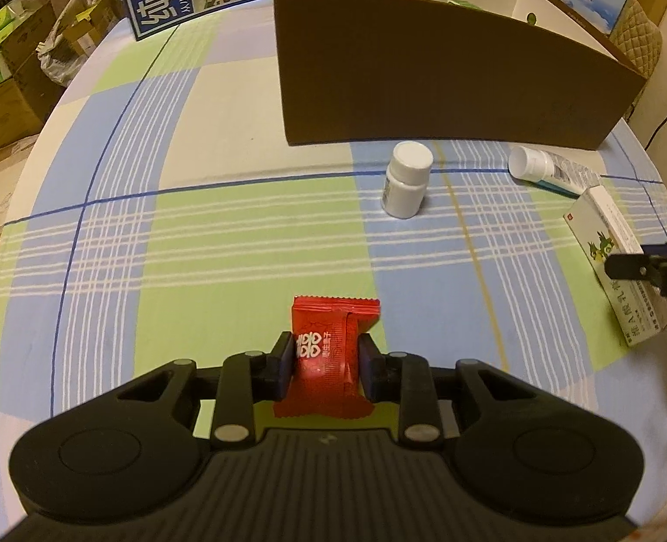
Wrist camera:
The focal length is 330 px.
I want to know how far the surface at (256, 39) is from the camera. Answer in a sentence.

That's 303 mm.

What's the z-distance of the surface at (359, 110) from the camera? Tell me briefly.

207 mm.

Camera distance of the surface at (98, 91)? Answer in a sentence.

The surface at (98, 91) sits about 265 mm away.

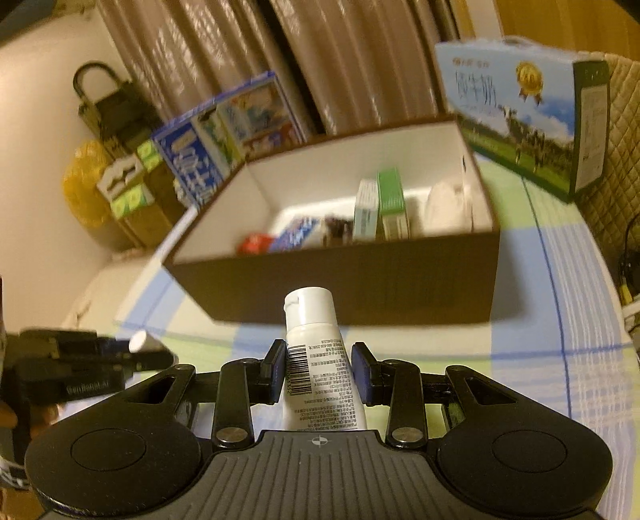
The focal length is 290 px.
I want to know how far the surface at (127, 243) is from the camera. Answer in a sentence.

That's 1507 mm.

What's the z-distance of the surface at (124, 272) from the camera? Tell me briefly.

1322 mm.

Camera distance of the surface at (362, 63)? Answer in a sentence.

The surface at (362, 63) sits about 1103 mm away.

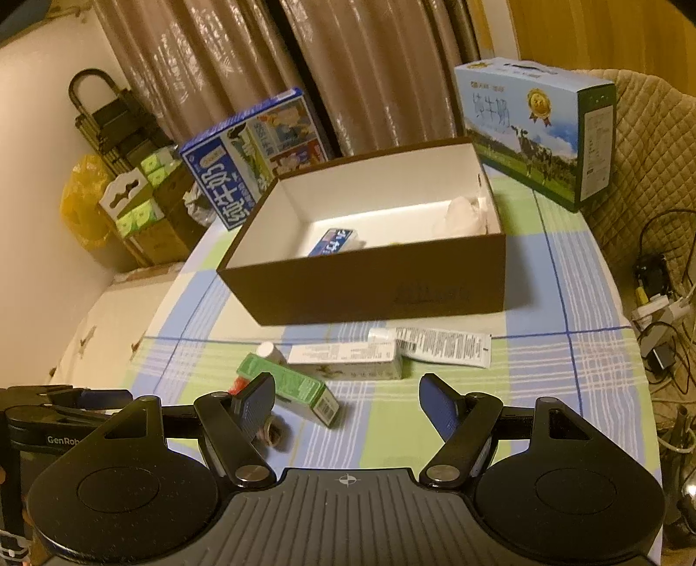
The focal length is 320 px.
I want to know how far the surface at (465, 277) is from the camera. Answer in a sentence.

That's 326 mm.

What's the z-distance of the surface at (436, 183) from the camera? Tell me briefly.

502 mm.

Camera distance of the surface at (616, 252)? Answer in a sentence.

The surface at (616, 252) sits about 584 mm away.

